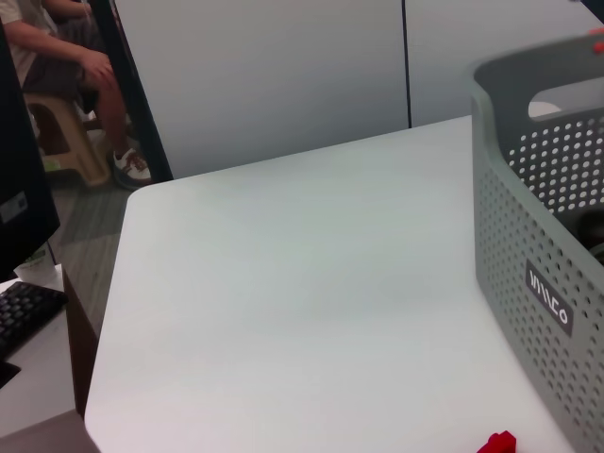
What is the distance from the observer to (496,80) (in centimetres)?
44.9

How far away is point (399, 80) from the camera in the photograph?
89.7cm

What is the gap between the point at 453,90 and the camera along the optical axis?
91.1 cm

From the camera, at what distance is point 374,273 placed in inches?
22.02

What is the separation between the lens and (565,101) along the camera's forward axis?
866mm

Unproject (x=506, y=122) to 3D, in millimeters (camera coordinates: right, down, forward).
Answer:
(163, -88, 473)

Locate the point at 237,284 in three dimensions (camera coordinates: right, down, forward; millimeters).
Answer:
(-71, 56, 581)

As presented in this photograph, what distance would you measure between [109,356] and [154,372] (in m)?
0.055

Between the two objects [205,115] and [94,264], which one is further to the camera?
[94,264]

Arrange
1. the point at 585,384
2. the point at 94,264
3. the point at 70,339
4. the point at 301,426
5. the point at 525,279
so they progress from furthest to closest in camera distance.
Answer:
the point at 94,264 > the point at 70,339 > the point at 301,426 > the point at 525,279 > the point at 585,384

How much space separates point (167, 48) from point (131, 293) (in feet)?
1.237

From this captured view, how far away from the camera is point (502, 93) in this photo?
45.8 centimetres

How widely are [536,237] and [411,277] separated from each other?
202 millimetres

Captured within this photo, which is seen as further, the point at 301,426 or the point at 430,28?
the point at 430,28

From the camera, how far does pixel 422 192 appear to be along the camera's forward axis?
66.2cm

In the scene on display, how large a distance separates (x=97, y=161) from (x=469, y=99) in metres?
1.878

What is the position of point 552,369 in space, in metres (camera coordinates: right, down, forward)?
(0.158, 0.090, 0.372)

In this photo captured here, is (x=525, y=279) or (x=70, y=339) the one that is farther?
(x=70, y=339)

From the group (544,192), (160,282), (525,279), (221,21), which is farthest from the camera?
(221,21)

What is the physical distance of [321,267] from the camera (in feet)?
1.902

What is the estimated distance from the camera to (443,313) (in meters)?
0.500

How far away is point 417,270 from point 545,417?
18.5 centimetres

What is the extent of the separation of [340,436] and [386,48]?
623 mm
